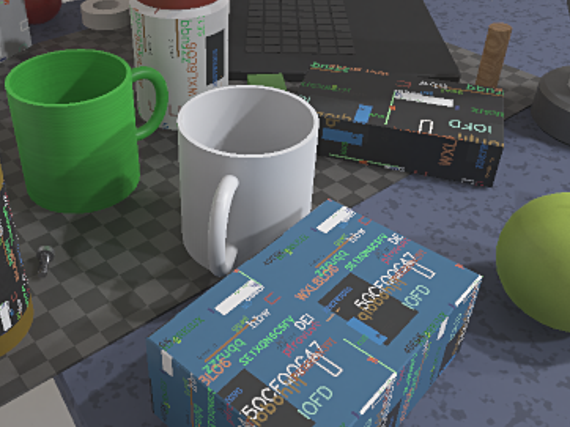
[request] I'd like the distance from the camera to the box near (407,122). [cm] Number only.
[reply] 52
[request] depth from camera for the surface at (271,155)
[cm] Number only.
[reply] 37
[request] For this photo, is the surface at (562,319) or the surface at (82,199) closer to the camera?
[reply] surface at (562,319)
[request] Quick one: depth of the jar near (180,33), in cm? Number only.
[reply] 50
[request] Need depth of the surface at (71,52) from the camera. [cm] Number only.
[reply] 47
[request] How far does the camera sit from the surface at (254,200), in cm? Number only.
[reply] 39
